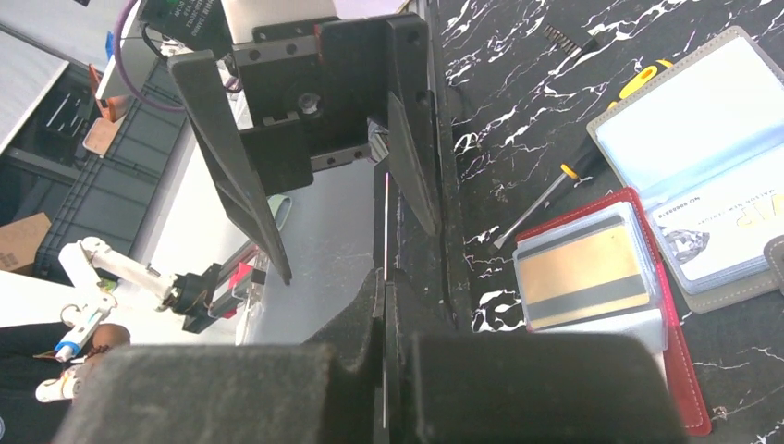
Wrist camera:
Q: Should the gripper move right or left so that it ends up closer to the red card holder at pixel <681, 378>?
A: right
Q: From the camera's view, does the gripper sit left or right of the grey card holder at pixel <662, 176>?
A: left
Q: How does the red card holder at pixel <681, 378> compare with the grey card holder at pixel <662, 176> in distance from the camera? Answer closer or farther.
A: closer
Q: Compared to the grey card holder at pixel <662, 176>, which way vertically is the red card holder at pixel <681, 378> in the image, down or up?
A: down
